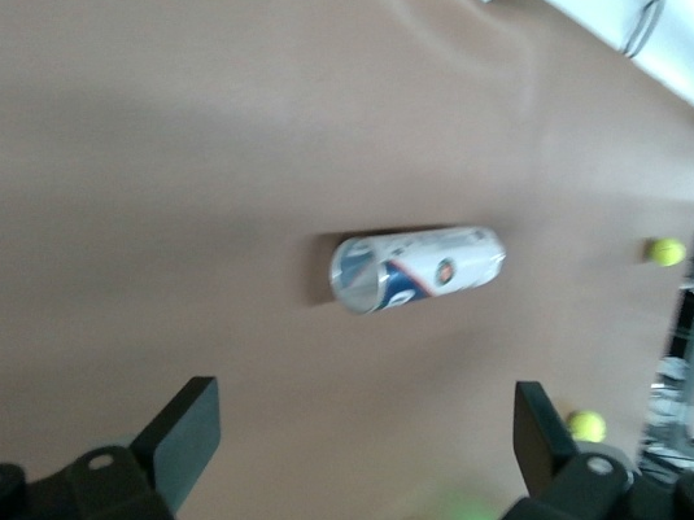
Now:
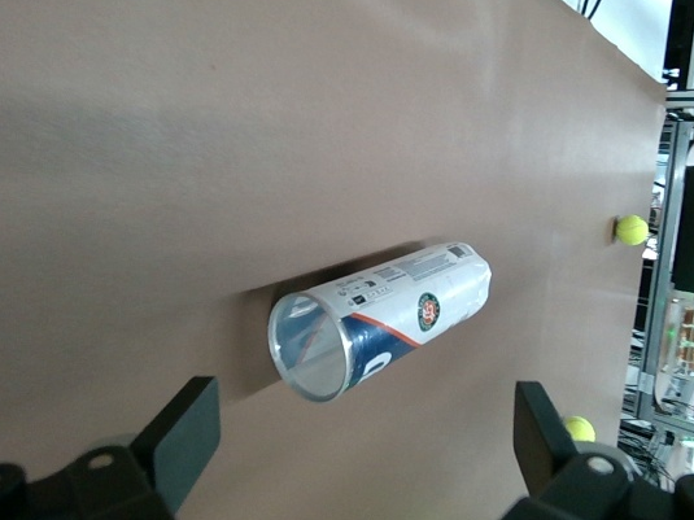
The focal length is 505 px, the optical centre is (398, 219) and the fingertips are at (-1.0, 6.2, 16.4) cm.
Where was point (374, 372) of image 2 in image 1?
[397, 303]
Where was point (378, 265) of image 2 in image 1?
[418, 232]
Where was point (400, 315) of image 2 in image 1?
[423, 269]
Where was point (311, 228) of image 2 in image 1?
[372, 199]
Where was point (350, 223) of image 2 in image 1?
[401, 200]
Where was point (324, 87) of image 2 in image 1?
[390, 98]
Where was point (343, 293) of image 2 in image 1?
[388, 245]
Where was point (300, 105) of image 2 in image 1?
[371, 109]
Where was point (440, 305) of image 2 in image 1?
[454, 270]
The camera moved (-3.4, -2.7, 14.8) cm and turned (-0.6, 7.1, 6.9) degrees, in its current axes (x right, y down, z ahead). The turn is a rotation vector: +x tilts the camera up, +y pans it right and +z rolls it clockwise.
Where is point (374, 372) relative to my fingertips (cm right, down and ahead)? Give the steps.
Match in image 1: (397, 303)
Lens distortion: small
With the camera's turn undone = (397, 303) rotated by (0.6, -7.1, -6.9) degrees = (344, 301)
Shift in y = 301 - 372 = -71 px
Pixels from centre = 301 - 219 = 82 px
Depth = (focal length * move down - pixels from centre * move ahead) / shift = (505 * (-2.7) - 82 * 14.8) / (-71) = (-1363.5 - 1213.6) / (-71) = -2577.1 / (-71) = 36.3 cm
Right of the camera = (x - centre x) * depth / focal length = (374 - 398) * 36.3 / 505 = -1.7 cm
Down from the camera = (y - centre y) * depth / focal length = (372 - 219) * 36.3 / 505 = 11.0 cm
Offset = (right, down, depth) - fingertips = (-1.7, 11.0, 36.3) - (-1.0, 6.2, 16.4) = (-0.7, 4.8, 19.9) cm
Would closing now pinch that exact spot? no
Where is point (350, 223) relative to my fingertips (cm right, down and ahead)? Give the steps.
Match in image 1: (401, 200)
Lens distortion: small
With the camera's turn undone = (401, 200) rotated by (0.6, -7.1, -6.9) degrees = (336, 198)
Shift in y = 198 - 223 = -25 px
Pixels from centre = 198 - 219 = -21 px
Depth = (focal length * move down - pixels from centre * move ahead) / shift = (505 * (-2.7) - (-21) * 14.8) / (-25) = (-1363.5 - (-310.8)) / (-25) = -1052.7 / (-25) = 42.1 cm
Right of the camera = (x - centre x) * depth / focal length = (350 - 398) * 42.1 / 505 = -4.0 cm
Down from the camera = (y - centre y) * depth / focal length = (223 - 219) * 42.1 / 505 = 0.3 cm
Offset = (right, down, depth) - fingertips = (-4.0, 0.3, 42.1) - (-1.0, 6.2, 16.4) = (-3.0, -5.9, 25.7) cm
Would closing now pinch that exact spot? no
